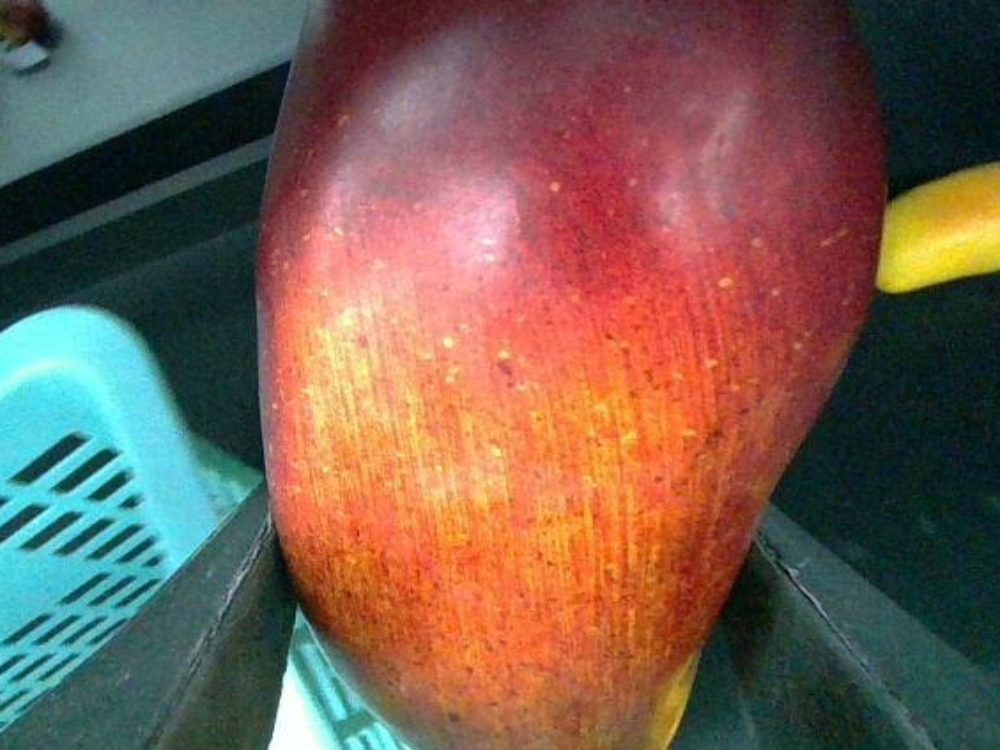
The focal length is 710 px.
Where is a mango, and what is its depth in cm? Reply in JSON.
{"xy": [569, 290], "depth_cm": 6.2}
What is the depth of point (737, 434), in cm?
6.6
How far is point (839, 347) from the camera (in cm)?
6.8
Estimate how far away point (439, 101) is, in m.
0.063
